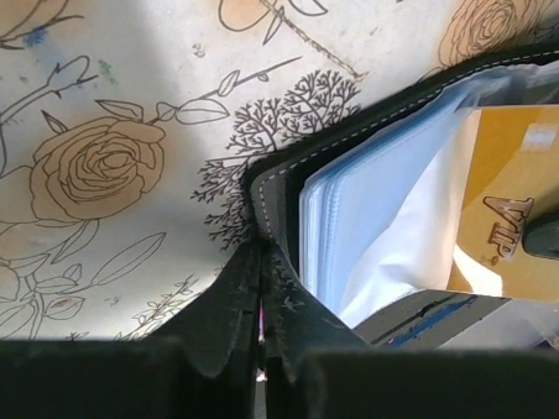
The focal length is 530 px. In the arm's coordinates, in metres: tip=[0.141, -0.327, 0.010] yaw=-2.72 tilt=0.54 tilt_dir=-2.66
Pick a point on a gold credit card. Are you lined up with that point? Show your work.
Gold credit card: pixel (549, 147)
Where the gripper would land: (257, 250)
Offset right in the image ≈ 0.088 m
Offset up in the image ≈ 0.014 m
Image right, in the arm's axes = (cos(yaw), sin(yaw)) = (cos(-2.72), sin(-2.72)) = (-0.912, -0.409)
Image up, in the arm's axes = (-sin(yaw), cos(yaw)) = (0.409, -0.912)
Move = offset right · image right + offset up · image up = 0.088 · (-0.912, -0.409) + 0.014 · (0.409, -0.912) = (-0.075, -0.049) m
Target = tip + move = (0.141, -0.327) + (-0.075, -0.049) = (0.066, -0.376) m
Distance to move = √((-0.075)² + (-0.049)²) = 0.090 m
Lined up (within 0.02 m)? 0.090 ≥ 0.02, so no
